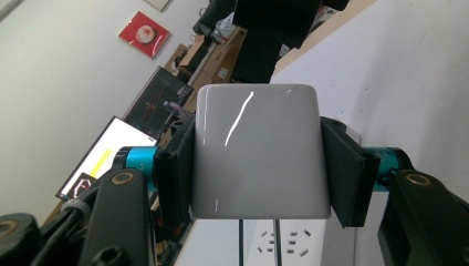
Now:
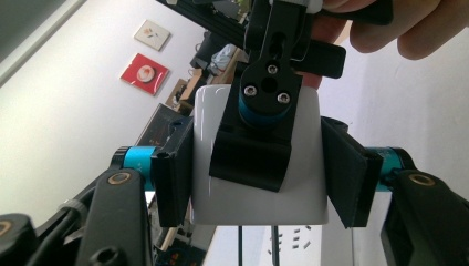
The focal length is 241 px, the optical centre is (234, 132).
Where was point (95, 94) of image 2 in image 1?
[91, 50]
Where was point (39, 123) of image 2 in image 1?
[31, 74]
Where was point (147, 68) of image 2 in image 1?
[147, 28]
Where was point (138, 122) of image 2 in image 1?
[135, 84]
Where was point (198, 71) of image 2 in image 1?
[200, 37]
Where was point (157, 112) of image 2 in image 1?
[155, 75]
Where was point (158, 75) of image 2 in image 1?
[158, 38]
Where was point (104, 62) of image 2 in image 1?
[102, 17]
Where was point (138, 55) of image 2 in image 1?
[139, 14]
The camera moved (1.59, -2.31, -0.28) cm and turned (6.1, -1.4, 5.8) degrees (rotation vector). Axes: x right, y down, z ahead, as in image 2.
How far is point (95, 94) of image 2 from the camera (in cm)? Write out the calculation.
Same point in image 1: (91, 50)
Lens distortion: small
With the camera's turn undone = (91, 50) rotated by (-6.1, 1.4, -5.8) degrees = (97, 92)
Shift in x = 97 - 95 = 2 px, too small to triangulate
Estimated depth ~ 313.6 cm
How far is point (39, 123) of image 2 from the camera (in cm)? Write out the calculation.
Same point in image 1: (31, 74)
Lens distortion: small
With the camera's turn undone = (31, 74) rotated by (-6.1, 1.4, -5.8) degrees = (40, 121)
Shift in y = 121 - 123 = -2 px, too small to triangulate
Estimated depth ~ 287.3 cm
